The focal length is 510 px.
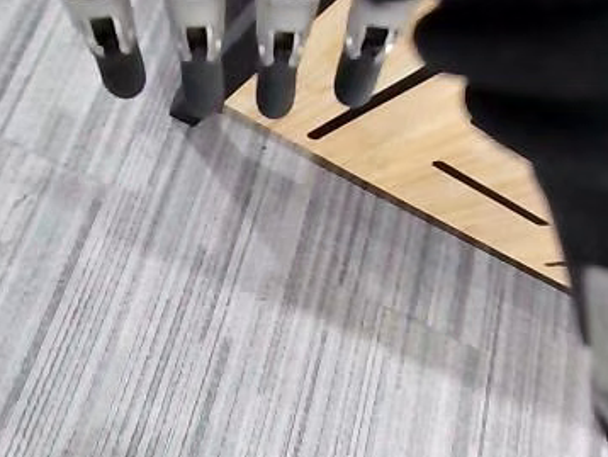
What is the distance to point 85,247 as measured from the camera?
70.4 centimetres

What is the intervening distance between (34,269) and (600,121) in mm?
707

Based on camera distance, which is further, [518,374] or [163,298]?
[518,374]

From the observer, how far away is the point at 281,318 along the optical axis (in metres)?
0.837

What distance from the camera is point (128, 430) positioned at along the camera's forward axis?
0.672 m

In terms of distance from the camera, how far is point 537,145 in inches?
3.82

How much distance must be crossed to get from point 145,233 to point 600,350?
2.305ft

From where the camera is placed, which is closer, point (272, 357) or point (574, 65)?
point (574, 65)

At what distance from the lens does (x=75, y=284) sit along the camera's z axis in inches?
26.88

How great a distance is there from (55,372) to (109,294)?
12.3 centimetres

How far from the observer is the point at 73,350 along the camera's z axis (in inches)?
25.97

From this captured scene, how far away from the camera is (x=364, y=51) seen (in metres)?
0.161

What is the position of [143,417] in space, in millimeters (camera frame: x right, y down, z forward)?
(-221, 258, 688)

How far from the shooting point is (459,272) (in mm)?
1035

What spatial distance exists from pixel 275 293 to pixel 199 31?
70.5 centimetres

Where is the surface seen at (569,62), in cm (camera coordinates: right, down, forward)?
(4.0, -2.5, 8.3)

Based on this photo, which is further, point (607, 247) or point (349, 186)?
point (349, 186)

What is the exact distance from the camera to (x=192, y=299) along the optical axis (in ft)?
2.521

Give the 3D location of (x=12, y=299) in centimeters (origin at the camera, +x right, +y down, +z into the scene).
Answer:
(-37.8, 9.3, 63.5)

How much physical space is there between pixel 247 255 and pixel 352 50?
0.691 m

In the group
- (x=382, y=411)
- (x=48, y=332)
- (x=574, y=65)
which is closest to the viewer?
(x=574, y=65)

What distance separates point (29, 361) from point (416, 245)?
0.693 meters

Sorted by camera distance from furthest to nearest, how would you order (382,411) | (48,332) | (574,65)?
(382,411) → (48,332) → (574,65)
